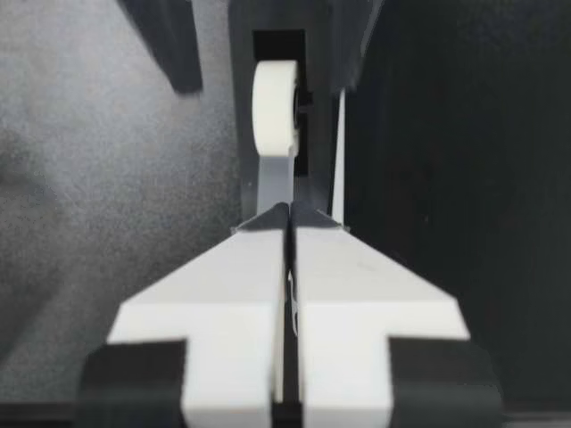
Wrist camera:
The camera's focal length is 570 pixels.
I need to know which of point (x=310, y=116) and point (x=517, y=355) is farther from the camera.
Point (x=517, y=355).
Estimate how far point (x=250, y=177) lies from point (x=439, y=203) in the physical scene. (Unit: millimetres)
116mm.
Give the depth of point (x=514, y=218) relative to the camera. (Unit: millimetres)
339mm.
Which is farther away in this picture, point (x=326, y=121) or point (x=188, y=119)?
Point (x=188, y=119).
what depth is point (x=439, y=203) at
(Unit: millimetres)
344mm.
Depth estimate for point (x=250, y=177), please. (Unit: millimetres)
326mm.
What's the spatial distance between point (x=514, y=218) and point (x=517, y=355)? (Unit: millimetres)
87mm.
